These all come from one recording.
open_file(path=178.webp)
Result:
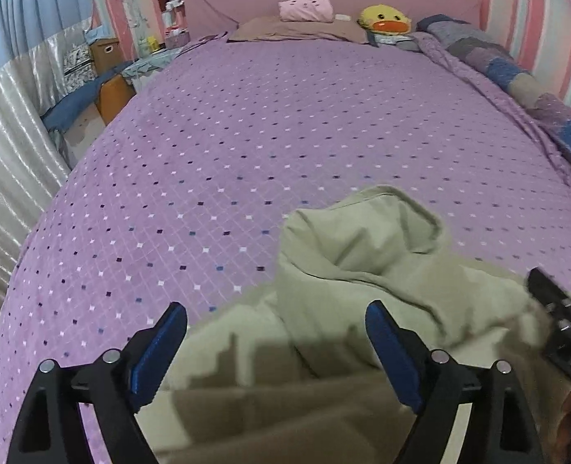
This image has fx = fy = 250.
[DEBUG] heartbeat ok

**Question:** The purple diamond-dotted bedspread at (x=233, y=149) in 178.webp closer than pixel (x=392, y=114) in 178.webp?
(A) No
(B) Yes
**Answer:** B

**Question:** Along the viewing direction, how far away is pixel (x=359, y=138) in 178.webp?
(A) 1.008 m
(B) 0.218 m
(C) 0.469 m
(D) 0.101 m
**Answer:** C

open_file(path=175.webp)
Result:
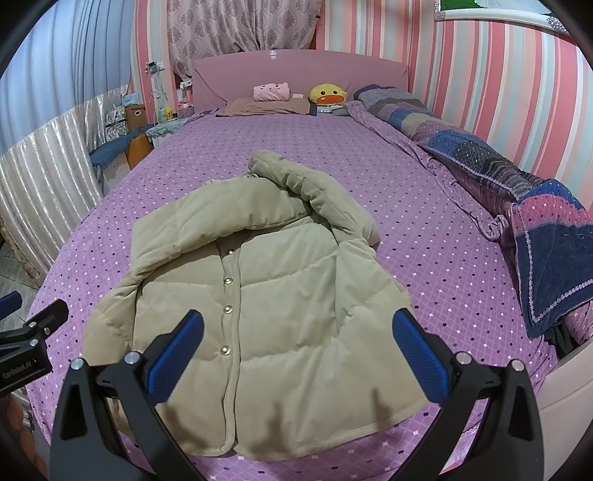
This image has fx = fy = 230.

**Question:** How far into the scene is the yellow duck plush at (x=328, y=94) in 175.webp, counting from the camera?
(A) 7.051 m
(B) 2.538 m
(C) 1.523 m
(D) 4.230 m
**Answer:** C

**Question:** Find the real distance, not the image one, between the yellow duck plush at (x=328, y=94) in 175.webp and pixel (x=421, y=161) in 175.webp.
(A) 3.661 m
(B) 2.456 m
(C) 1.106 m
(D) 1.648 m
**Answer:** C

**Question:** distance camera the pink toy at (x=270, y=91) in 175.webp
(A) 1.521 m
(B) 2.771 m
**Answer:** A

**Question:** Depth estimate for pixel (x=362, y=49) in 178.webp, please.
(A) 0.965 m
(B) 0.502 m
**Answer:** A

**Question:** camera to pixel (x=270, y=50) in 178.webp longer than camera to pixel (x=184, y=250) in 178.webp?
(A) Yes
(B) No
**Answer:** A

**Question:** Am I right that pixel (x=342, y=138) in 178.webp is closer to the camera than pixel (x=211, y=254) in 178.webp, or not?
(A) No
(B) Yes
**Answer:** A

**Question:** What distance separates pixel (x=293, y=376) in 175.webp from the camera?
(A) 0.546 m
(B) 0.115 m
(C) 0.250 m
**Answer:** C

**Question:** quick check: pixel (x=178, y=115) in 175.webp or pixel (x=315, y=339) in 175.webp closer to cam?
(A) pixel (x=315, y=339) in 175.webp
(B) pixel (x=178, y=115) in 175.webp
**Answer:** A

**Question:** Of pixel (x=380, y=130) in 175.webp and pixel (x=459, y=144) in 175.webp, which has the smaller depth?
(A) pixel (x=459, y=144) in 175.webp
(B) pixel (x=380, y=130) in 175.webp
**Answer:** A

